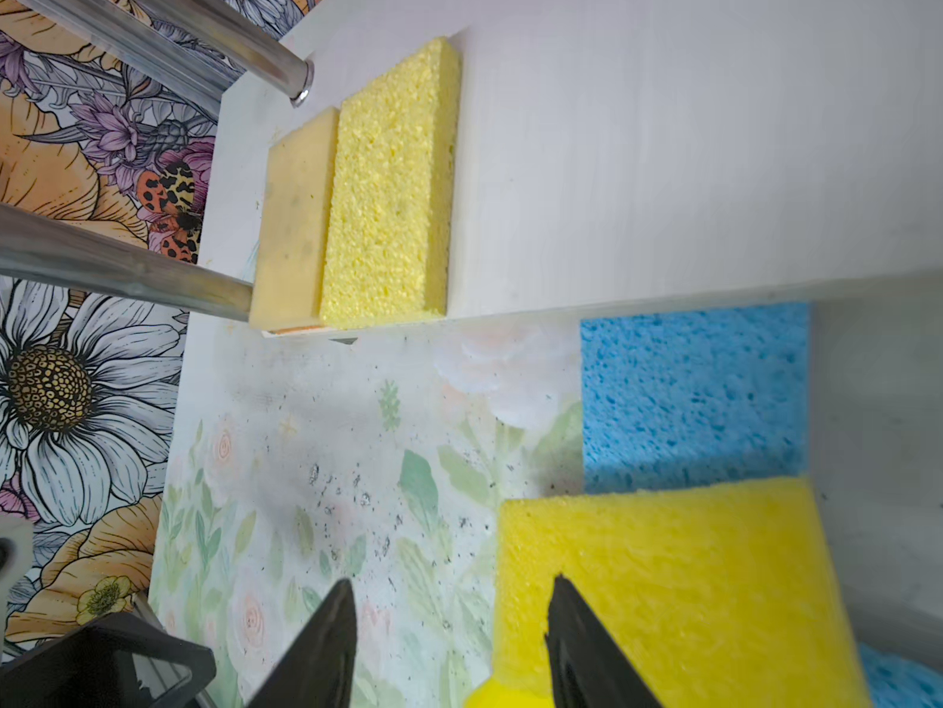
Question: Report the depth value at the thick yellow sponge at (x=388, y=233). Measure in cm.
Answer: Around 19.1 cm

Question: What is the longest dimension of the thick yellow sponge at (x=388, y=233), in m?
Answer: Around 0.123 m

